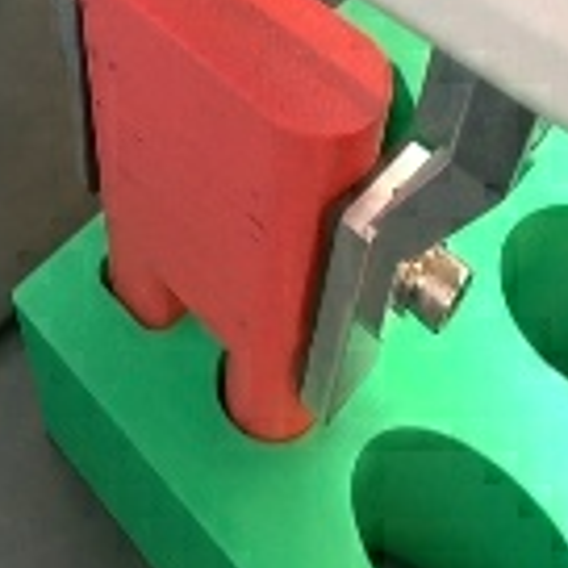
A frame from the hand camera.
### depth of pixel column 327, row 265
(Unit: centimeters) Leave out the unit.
12.6

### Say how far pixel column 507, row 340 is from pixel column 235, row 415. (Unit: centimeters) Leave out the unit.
7.0

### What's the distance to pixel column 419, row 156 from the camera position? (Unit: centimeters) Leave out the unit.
11.1

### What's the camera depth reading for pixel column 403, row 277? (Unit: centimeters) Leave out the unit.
11.7

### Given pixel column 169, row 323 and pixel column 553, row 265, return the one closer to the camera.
pixel column 169, row 323

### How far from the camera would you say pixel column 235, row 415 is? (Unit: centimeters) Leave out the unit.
15.6

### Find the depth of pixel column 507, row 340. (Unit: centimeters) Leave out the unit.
17.5

